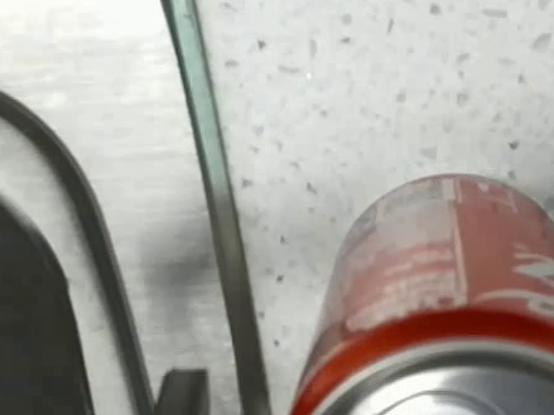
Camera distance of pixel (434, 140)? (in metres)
approximately 0.22 m

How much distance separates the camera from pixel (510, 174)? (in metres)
approximately 0.22 m

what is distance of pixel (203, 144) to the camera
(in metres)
approximately 0.22 m

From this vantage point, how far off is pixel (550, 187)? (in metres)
approximately 0.22 m

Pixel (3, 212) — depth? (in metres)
approximately 0.25 m

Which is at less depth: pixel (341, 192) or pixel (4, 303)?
pixel (341, 192)

